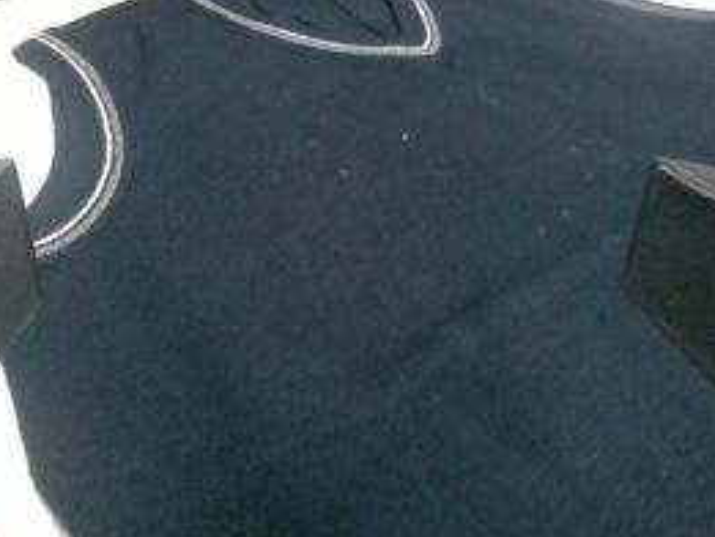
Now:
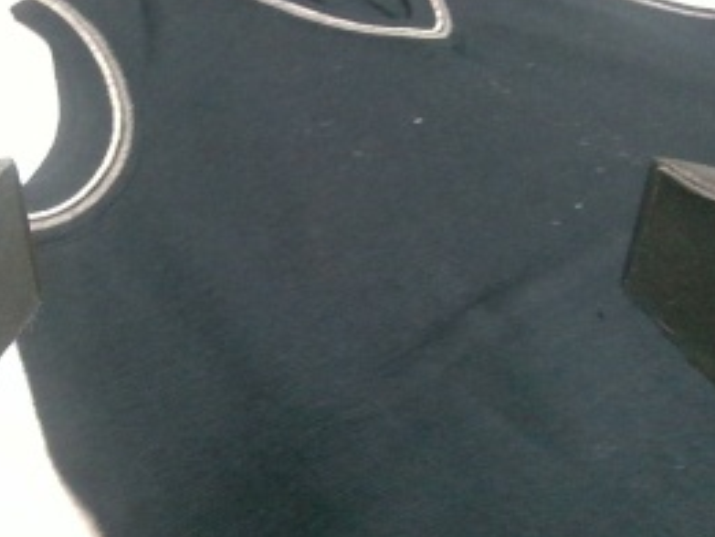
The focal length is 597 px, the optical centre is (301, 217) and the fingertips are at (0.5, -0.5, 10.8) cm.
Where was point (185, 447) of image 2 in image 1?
[162, 466]
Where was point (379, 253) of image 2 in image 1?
[362, 268]
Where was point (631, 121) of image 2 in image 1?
[622, 126]
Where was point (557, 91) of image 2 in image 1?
[547, 100]
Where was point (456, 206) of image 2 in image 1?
[441, 219]
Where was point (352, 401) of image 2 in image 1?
[328, 415]
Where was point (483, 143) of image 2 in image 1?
[471, 155]
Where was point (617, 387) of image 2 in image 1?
[601, 393]
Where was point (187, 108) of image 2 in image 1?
[178, 136]
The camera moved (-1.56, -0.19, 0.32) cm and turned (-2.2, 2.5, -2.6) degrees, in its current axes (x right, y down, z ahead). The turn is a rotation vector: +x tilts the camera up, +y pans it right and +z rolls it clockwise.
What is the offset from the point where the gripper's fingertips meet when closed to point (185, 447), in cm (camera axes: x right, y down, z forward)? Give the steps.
Same point in image 1: (162, 466)
Lens distortion: small
Without the rotation = (162, 466) rotated by (2.2, -2.5, 2.6) degrees = (126, 435)
Shift in x = 126 - 185 = -59 px
Pixels from centre = 126 - 301 = -175 px
Depth = (focal length * move right - pixels from centre * move ahead) / shift = (597 * (-1.56) - (-175) * 0.32) / (-59) = (-931.32 - (-56)) / (-59) = -875.32 / (-59) = 14.8 cm
Right of the camera = (x - centre x) * depth / focal length = (185 - 301) * 14.8 / 597 = -2.9 cm
Down from the camera = (y - centre y) * depth / focal length = (447 - 217) * 14.8 / 597 = 5.7 cm
From the fingertips = (right, down, depth) - fingertips = (-2.9, 5.7, 14.8) - (0.5, -0.5, 10.8) = (-3.4, 6.2, 4.0) cm
Between the fingers? no
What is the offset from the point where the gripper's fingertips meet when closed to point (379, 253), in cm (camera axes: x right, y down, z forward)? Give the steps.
Same point in image 1: (362, 268)
Lens distortion: small
Without the rotation = (362, 268) rotated by (2.2, -2.5, 2.6) degrees = (334, 247)
Shift in x = 334 - 379 = -45 px
Pixels from centre = 334 - 301 = 33 px
Depth = (focal length * move right - pixels from centre * move ahead) / shift = (597 * (-1.56) - 33 * 0.32) / (-45) = (-931.32 - 10.56) / (-45) = -941.88 / (-45) = 20.9 cm
Right of the camera = (x - centre x) * depth / focal length = (379 - 301) * 20.9 / 597 = 2.7 cm
Down from the camera = (y - centre y) * depth / focal length = (253 - 217) * 20.9 / 597 = 1.3 cm
From the fingertips = (right, down, depth) - fingertips = (2.7, 1.3, 20.9) - (0.5, -0.5, 10.8) = (2.2, 1.8, 10.1) cm
Between the fingers? no
